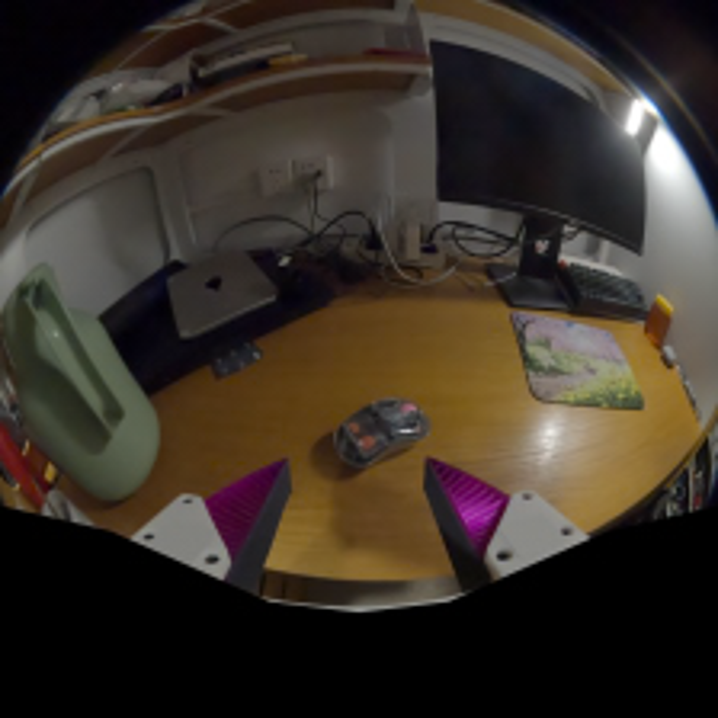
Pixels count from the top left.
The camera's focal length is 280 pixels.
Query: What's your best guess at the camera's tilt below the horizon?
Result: 42°
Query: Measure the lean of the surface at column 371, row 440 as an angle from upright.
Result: 76°
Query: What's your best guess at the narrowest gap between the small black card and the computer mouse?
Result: 18.2 cm
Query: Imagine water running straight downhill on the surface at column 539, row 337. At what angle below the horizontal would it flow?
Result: 1°
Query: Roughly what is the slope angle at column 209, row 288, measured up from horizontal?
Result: 8°
